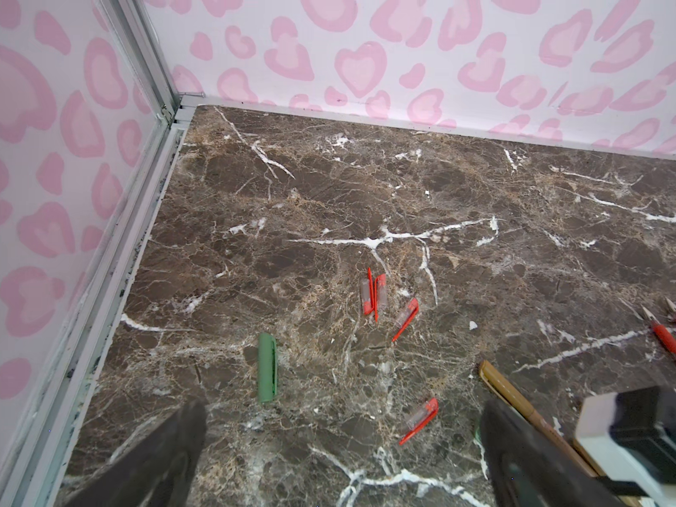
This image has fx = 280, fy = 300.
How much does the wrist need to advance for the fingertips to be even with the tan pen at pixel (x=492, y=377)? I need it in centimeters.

Roughly 13.8 cm

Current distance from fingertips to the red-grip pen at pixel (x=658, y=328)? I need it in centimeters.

Roughly 44.5 cm

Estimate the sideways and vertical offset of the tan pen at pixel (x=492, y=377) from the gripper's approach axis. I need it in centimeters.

Right 14.9 cm and down 14.5 cm

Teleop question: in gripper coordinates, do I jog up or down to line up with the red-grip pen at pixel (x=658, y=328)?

Down

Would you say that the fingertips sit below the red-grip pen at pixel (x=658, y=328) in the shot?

Yes

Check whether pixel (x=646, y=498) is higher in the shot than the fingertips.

No

